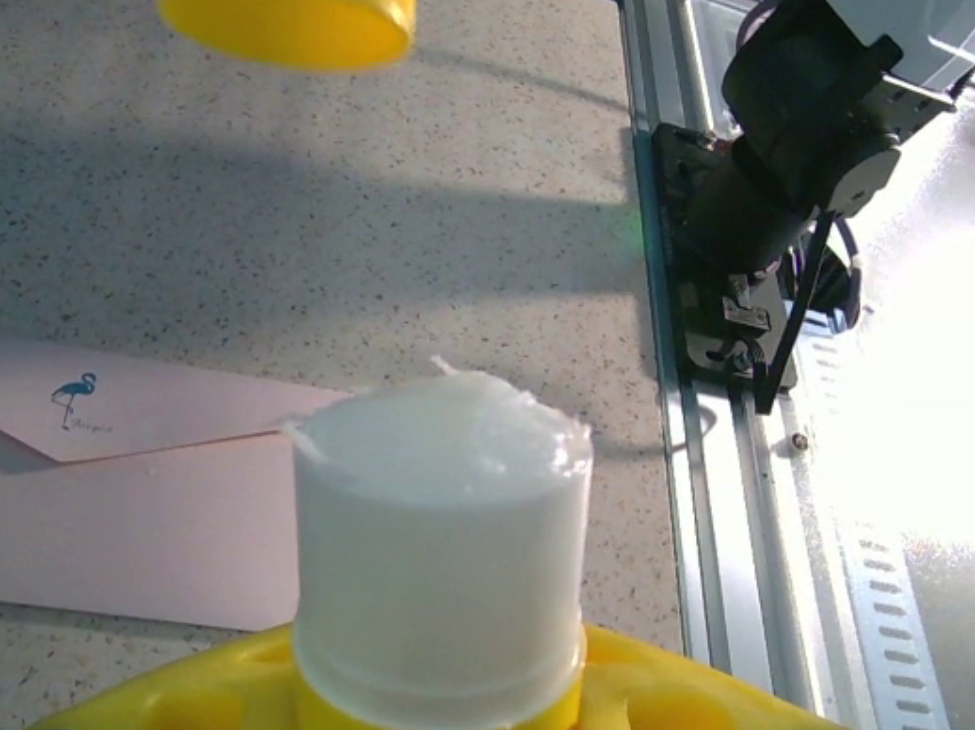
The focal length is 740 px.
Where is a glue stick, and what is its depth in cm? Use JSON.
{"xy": [437, 627], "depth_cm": 4.9}
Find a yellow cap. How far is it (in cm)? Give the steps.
Location: (313, 6)
Endpoints: (160, 5), (415, 5)
Size in pixels = 415 - 160 = 255 px
Real size ~ 2.5 cm
Depth = focal length * real size / size in pixels = 740 * 2.5 / 255 = 7.3 cm
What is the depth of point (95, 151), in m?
0.370
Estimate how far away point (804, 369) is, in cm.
42.2
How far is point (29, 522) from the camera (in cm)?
27.4
